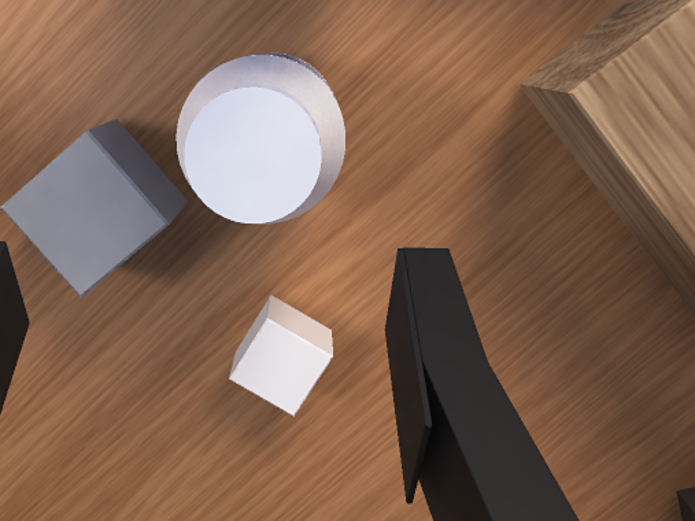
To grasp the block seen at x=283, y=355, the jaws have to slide right.
